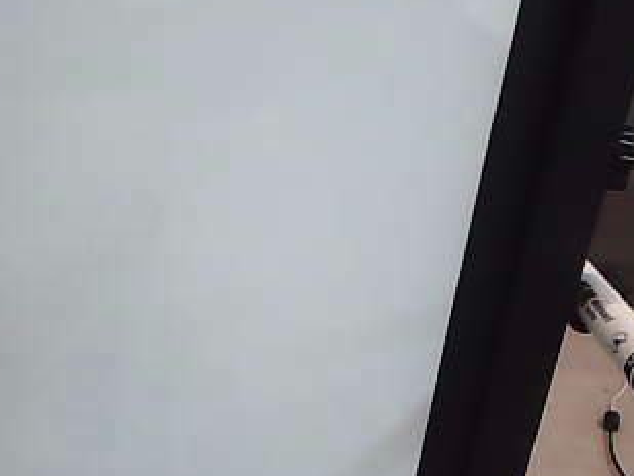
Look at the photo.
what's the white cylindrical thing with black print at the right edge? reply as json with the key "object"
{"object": "marker pen"}
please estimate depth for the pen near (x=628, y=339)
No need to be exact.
12 in.
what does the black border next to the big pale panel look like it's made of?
smooth dark plastic or painted metal
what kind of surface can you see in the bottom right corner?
it's a plain light brown or beige surface, like a tabletop.
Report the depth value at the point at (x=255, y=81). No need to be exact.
12 in.
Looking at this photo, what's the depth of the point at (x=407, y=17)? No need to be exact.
12 in.
